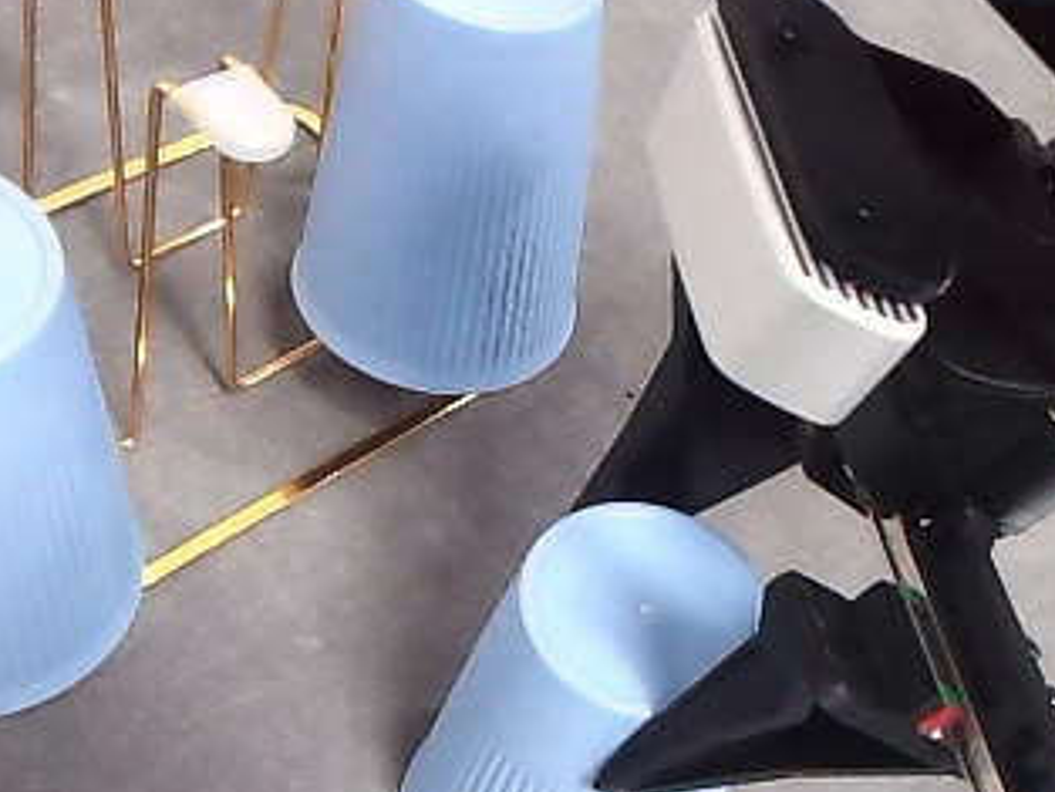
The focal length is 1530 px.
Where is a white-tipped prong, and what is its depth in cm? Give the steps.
Position in the image: (234, 102)
Opposite edges: (203, 77), (282, 155)
Size in the image = √((282 - 203)² + (155 - 77)²) = 111 px
True size ≈ 2.5 cm
Distance = focal length × true size / size in the image = 1530 × 2.5 / 111 = 34.5 cm
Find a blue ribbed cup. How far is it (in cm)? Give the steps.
Position in the image: (449, 193)
Opposite edges: (331, 114), (588, 173)
Size in the image = √((588 - 331)² + (173 - 114)²) = 264 px
True size ≈ 6.7 cm
Distance = focal length × true size / size in the image = 1530 × 6.7 / 264 = 38.8 cm
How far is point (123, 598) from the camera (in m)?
0.356
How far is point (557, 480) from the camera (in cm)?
47.8
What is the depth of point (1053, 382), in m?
0.262
